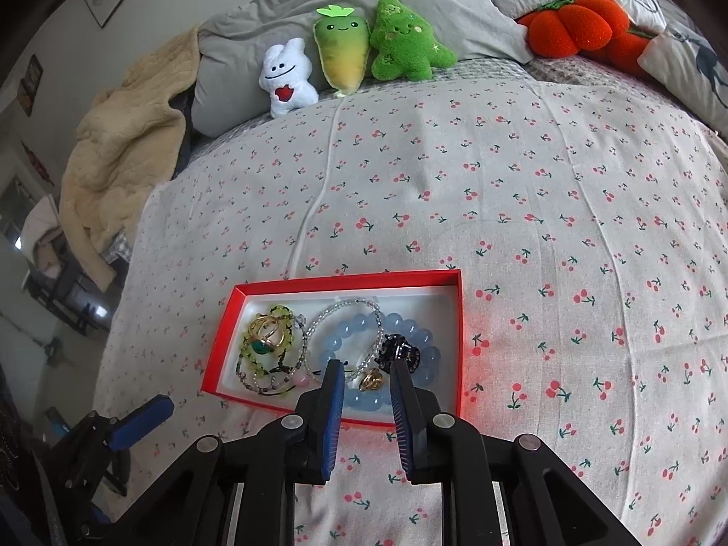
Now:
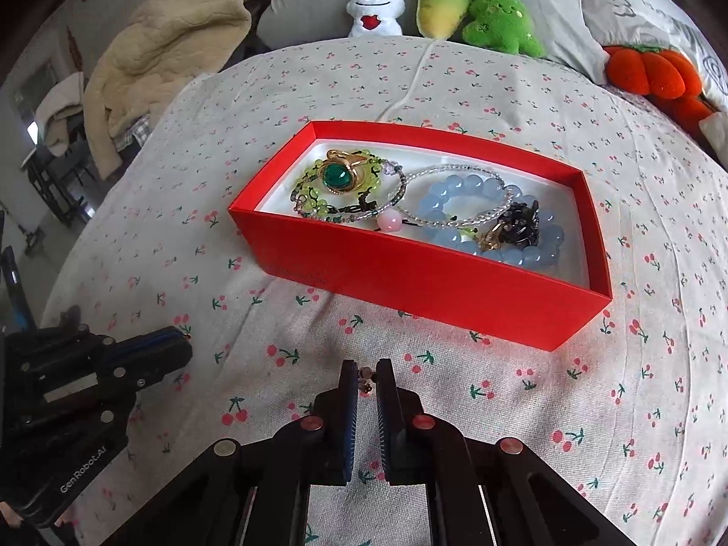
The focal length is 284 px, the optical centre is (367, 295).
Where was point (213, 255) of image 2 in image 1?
[209, 398]
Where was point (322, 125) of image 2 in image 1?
[245, 286]
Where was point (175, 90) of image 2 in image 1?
[140, 204]
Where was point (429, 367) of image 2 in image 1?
[358, 466]
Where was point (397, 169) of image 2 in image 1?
[301, 325]
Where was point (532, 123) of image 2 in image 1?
[443, 176]
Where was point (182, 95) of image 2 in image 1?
[147, 212]
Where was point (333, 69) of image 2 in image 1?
[259, 172]
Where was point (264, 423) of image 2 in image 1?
hidden
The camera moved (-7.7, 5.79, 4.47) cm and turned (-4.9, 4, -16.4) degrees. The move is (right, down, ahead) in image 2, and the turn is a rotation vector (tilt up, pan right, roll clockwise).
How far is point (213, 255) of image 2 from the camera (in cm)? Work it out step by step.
In image 1: (209, 398)
Lens distortion: too large to triangulate
Depth ~ 17.7 cm
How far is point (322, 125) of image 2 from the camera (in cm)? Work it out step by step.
In image 1: (245, 286)
Lens distortion: too large to triangulate
Depth ~ 16.2 cm
